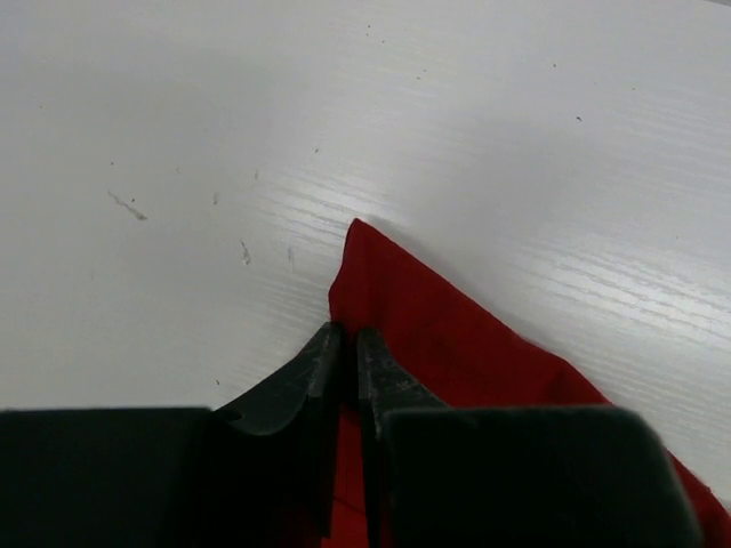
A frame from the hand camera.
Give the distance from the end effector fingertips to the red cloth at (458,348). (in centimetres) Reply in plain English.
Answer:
The distance from the fingertips to the red cloth at (458,348) is 4.8 cm.
